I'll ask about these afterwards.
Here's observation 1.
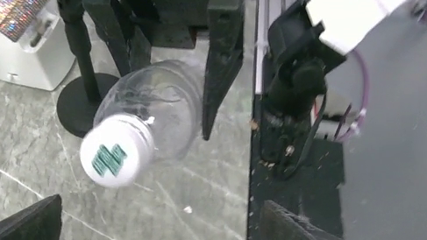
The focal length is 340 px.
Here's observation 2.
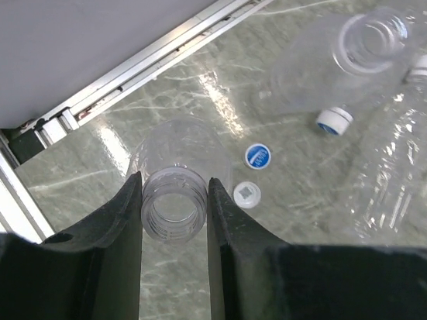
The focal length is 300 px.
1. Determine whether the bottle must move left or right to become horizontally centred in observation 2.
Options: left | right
left
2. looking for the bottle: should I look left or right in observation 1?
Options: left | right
left
